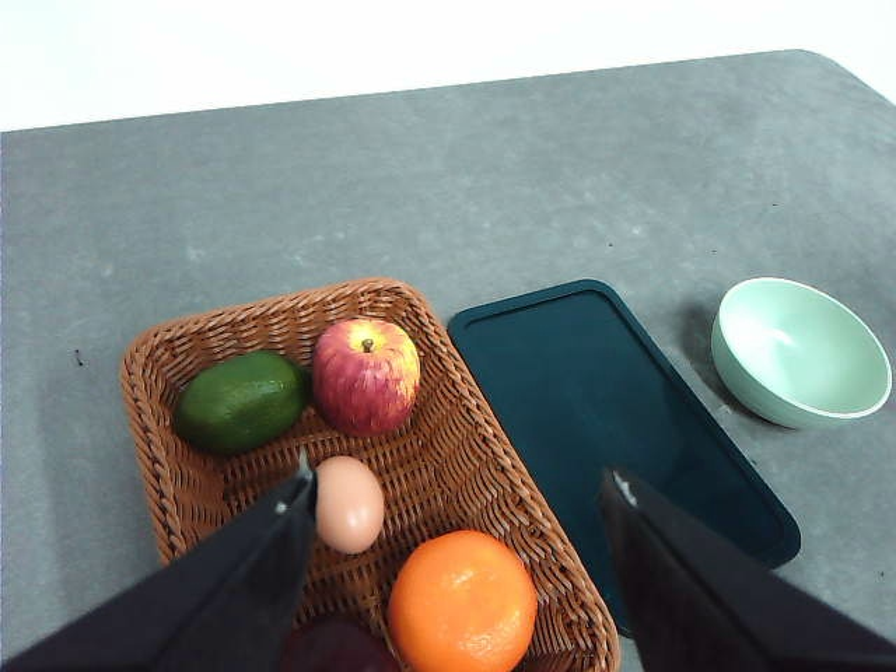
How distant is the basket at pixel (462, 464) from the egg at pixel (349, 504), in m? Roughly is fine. Somewhere around 0.08 m.
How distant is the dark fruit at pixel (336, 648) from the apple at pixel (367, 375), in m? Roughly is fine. Somewhere around 0.15 m.
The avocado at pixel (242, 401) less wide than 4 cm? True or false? false
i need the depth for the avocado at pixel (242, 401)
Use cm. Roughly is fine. I'd estimate 38 cm.
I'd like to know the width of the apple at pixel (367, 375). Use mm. About 68 mm, judging by the image.
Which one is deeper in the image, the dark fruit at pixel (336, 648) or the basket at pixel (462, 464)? I'd go with the basket.
